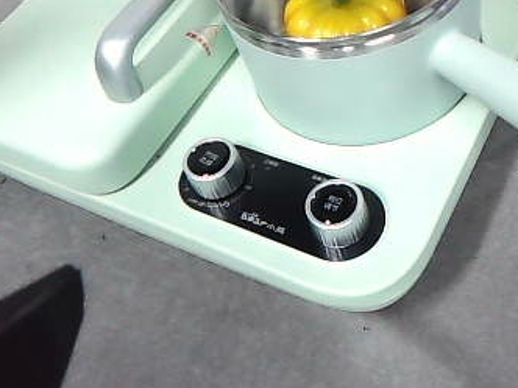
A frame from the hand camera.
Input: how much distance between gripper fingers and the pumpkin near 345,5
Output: Roughly 33 cm.
